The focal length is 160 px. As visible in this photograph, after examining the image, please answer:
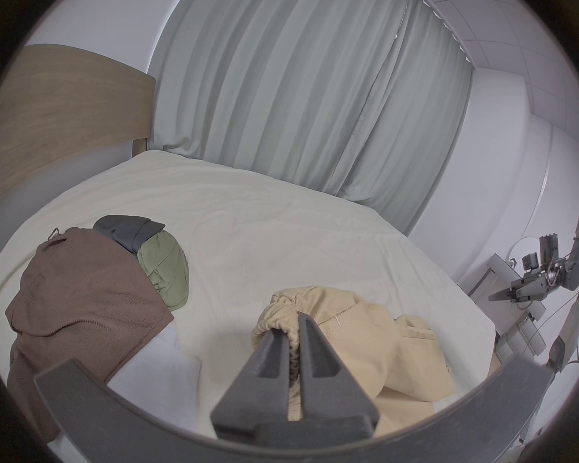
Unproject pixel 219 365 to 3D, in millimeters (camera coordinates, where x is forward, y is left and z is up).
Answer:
(165, 93, -177)

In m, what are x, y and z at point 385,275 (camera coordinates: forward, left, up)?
(0.489, -0.325, -0.148)

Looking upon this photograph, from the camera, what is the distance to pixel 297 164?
1.16 meters

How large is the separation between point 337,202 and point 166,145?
49.54 inches

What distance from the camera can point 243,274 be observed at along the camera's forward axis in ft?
1.03

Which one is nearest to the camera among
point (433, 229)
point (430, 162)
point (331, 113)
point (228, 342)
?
point (228, 342)

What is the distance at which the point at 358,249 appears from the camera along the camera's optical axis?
593mm

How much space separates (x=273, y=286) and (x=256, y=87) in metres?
1.12

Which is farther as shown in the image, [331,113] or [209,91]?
[331,113]

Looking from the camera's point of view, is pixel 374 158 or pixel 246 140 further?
pixel 374 158

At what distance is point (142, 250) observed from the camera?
21.0cm

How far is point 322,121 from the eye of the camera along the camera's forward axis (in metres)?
1.01

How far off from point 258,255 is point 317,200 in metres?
0.72

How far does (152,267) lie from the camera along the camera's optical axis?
0.673ft

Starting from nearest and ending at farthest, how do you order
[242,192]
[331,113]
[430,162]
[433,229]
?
[242,192]
[331,113]
[430,162]
[433,229]

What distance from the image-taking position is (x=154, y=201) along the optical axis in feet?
1.28

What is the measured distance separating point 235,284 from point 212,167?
835 mm

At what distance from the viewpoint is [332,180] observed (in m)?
1.28

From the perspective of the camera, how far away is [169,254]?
0.793ft

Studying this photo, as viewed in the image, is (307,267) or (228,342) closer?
(228,342)

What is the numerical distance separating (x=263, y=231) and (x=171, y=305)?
1.030 feet

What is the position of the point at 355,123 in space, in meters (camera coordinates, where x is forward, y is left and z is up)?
(1.045, -0.506, 0.831)

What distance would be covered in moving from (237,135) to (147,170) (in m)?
0.61
